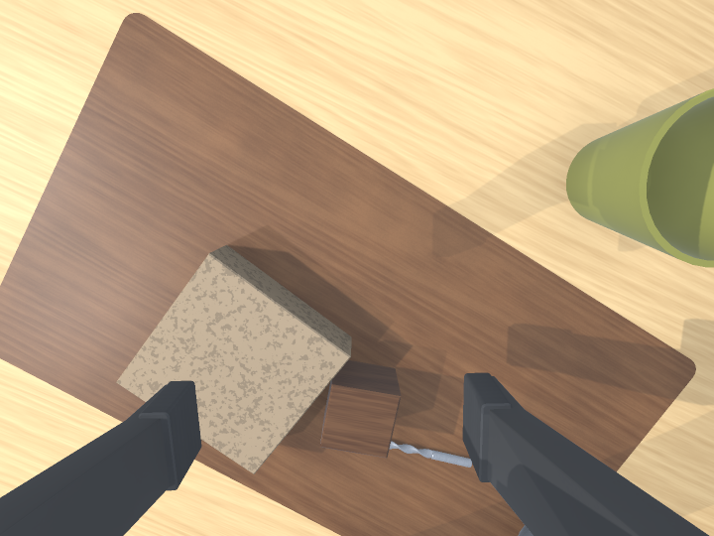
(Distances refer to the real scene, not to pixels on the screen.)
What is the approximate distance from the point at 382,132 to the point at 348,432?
0.175 meters

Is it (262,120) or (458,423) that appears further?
(458,423)

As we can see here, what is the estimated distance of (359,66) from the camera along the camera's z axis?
248 millimetres

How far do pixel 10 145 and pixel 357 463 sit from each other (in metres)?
0.294

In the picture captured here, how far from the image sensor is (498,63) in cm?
24.8

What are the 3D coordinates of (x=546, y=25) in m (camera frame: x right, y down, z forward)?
(0.107, -0.137, 0.244)

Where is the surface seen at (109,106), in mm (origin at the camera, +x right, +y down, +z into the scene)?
(-144, -94, 251)

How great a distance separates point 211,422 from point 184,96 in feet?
0.623

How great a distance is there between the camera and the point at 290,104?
0.826 feet

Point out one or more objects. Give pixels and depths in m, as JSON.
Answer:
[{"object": "block", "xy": [361, 409], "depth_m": 0.245}, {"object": "box", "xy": [241, 356], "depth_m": 0.245}, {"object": "cup", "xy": [671, 182], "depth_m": 0.243}]

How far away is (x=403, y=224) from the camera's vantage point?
265 millimetres

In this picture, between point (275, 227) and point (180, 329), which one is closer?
point (180, 329)

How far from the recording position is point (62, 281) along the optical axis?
0.889ft

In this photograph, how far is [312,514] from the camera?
0.304 meters

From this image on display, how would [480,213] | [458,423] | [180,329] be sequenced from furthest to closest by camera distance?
[458,423] > [480,213] > [180,329]

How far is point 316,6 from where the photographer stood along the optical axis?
0.242 metres

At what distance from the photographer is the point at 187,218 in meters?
0.264

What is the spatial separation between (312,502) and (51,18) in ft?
1.115
